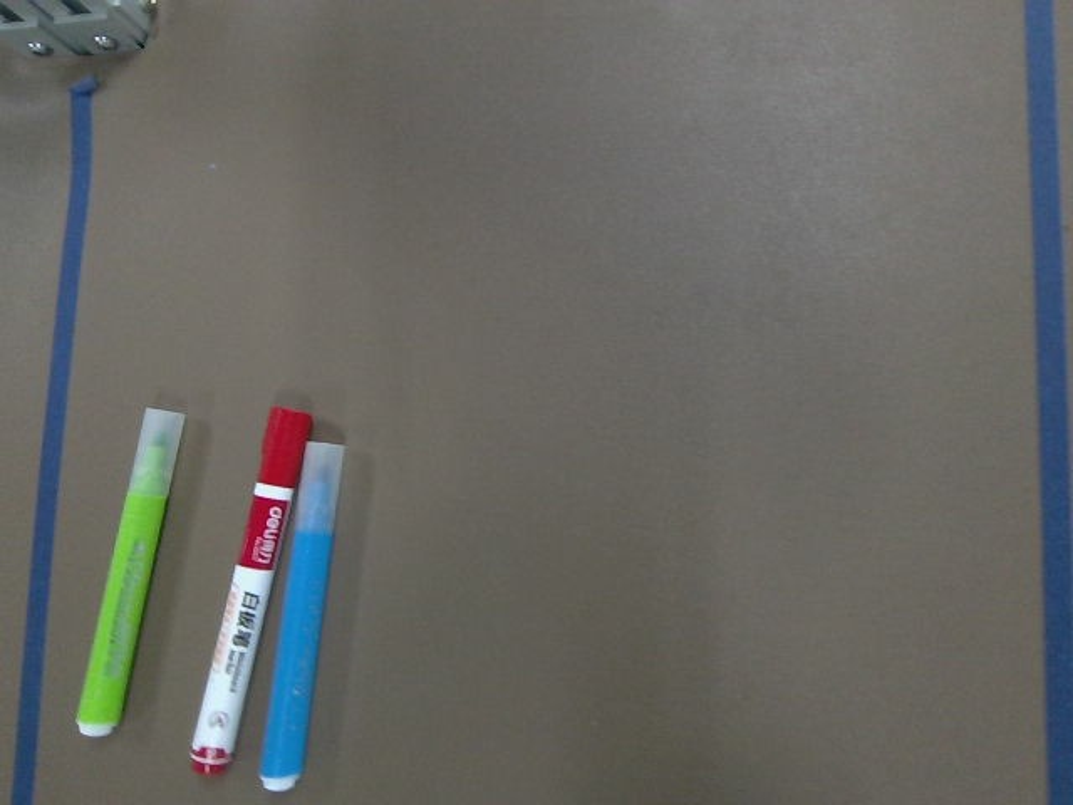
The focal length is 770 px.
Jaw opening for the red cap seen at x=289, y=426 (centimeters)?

1.6

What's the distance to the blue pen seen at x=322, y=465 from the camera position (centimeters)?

32.4

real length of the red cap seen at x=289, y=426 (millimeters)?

32

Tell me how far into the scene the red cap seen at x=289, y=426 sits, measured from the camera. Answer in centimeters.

32.0

